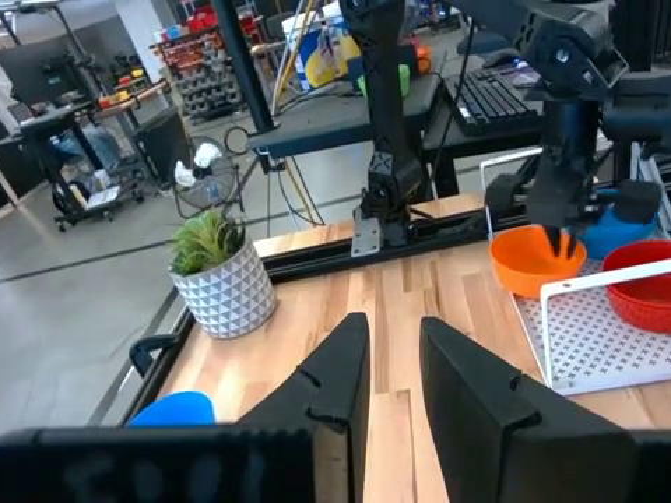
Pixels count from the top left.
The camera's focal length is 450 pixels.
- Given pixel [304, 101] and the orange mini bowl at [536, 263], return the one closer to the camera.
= orange mini bowl at [536, 263]
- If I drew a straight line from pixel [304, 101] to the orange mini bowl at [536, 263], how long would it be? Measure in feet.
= 3.0
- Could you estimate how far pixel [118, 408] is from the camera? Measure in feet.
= 6.6
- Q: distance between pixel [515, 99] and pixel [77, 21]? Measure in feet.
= 17.2
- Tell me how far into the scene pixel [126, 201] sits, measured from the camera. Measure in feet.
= 14.8
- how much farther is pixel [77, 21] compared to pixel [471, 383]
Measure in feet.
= 15.4
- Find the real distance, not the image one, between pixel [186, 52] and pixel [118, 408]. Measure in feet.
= 13.9
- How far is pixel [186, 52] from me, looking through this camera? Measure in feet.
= 16.5
